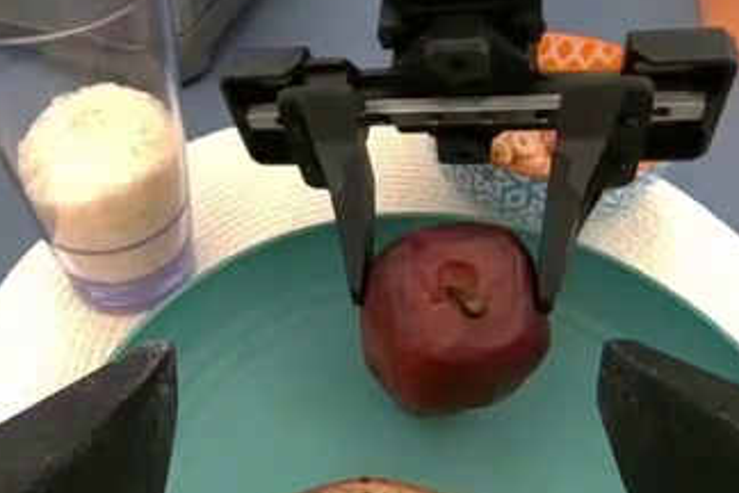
distance from fingertips to the dark red fruit: 13.2 centimeters.
